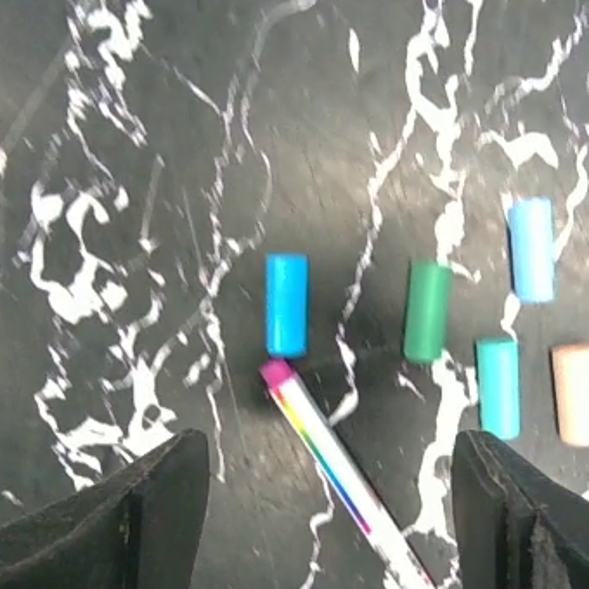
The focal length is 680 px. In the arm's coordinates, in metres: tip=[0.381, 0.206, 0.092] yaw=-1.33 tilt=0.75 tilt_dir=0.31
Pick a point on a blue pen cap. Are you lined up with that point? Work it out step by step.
Blue pen cap: pixel (286, 267)
Where the gripper would land if lowered vertically: (349, 385)
Offset right in the image ≈ -0.018 m
Offset up in the image ≈ 0.038 m
Image right, in the arm's axes = (cos(yaw), sin(yaw)) = (cos(-1.33), sin(-1.33)) = (0.238, -0.971)
Image up, in the arm's axes = (-sin(yaw), cos(yaw)) = (0.971, 0.238)
Move = offset right × image right + offset up × image up = -0.018 × (0.238, -0.971) + 0.038 × (0.971, 0.238) = (0.033, 0.027) m
Target = tip + move = (0.381, 0.206) + (0.033, 0.027) = (0.414, 0.233) m
Length of the move = √(0.033² + 0.027²) = 0.043 m
Lined up (within 0.02 m)? 0.043 ≥ 0.02, so no
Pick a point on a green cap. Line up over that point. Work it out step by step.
Green cap: pixel (428, 290)
Where the gripper would land if lowered vertically: (349, 385)
Offset right in the image ≈ 0.024 m
Offset up in the image ≈ 0.032 m
Image right, in the arm's axes = (cos(yaw), sin(yaw)) = (cos(-1.33), sin(-1.33)) = (0.238, -0.971)
Image up, in the arm's axes = (-sin(yaw), cos(yaw)) = (0.971, 0.238)
Move = offset right × image right + offset up × image up = 0.024 × (0.238, -0.971) + 0.032 × (0.971, 0.238) = (0.037, -0.016) m
Target = tip + move = (0.381, 0.206) + (0.037, -0.016) = (0.418, 0.190) m
Length of the move = √(0.037² + (-0.016)²) = 0.040 m
Already lined up (within 0.02 m)? 0.040 ≥ 0.02, so no
